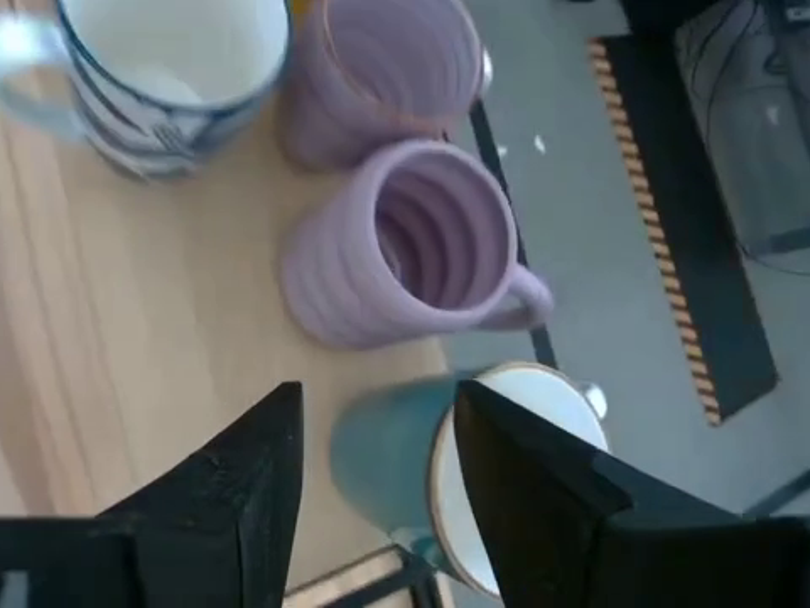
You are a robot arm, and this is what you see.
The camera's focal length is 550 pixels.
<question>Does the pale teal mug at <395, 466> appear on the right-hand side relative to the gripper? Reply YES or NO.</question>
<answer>YES.</answer>
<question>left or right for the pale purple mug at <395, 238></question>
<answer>Right.</answer>
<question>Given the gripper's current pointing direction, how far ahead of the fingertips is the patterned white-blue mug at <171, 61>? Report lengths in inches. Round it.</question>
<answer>5in.</answer>
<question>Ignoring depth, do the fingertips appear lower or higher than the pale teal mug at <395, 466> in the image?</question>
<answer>Higher.</answer>
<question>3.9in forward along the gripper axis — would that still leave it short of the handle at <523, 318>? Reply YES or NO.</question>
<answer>YES.</answer>
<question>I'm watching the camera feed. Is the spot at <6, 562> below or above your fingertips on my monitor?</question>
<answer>Below.</answer>
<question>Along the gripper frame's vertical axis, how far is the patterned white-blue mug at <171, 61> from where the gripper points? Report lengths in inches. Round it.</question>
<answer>3in up.</answer>
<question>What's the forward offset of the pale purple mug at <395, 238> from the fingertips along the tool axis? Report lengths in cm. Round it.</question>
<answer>19cm.</answer>
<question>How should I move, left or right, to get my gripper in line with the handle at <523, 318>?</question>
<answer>Right.</answer>
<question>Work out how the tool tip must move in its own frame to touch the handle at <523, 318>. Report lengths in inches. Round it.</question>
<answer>3in right, 2in down and 6in forward.</answer>
